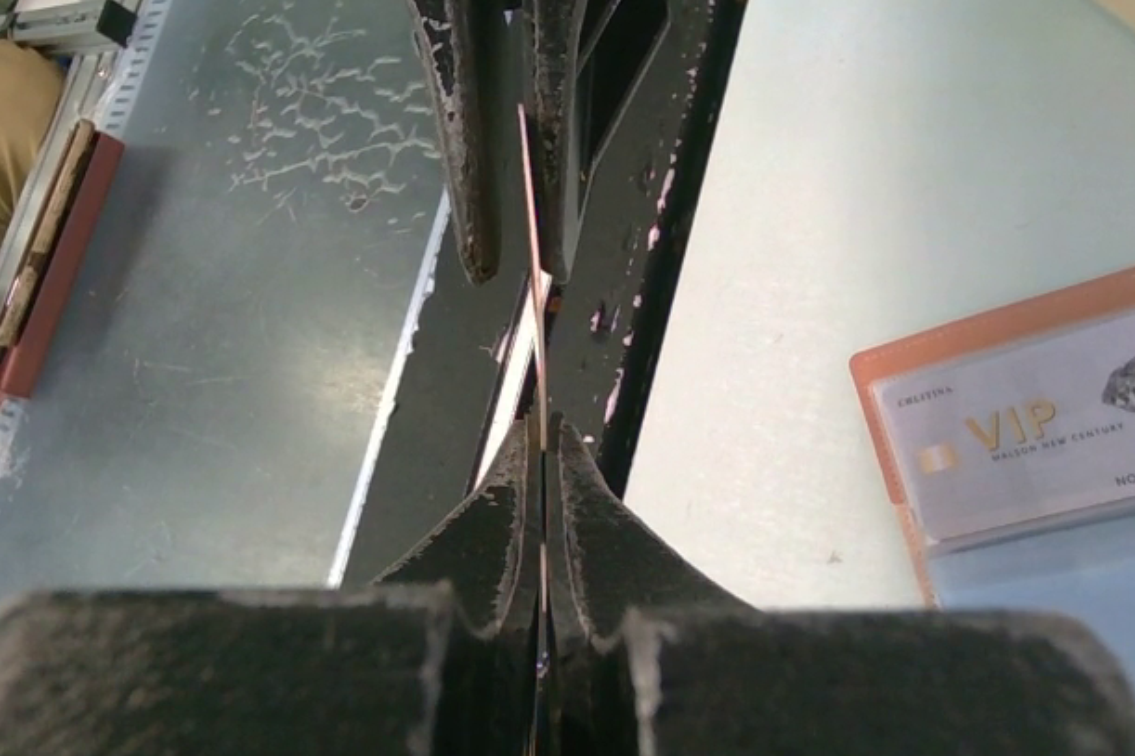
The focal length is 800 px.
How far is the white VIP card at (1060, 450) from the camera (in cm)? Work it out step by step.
Actual span ≈ 5.7 cm
Edges: (1031, 343), (1077, 509)
Span in the image = √((1077 − 1031)² + (509 − 343)²) = 172 px
Depth = focal length × actual span ÷ span in the image = 800 × 5.7 ÷ 172 = 26.5 cm
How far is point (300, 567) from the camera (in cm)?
40.7
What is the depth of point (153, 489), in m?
0.48
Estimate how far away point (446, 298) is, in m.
0.40
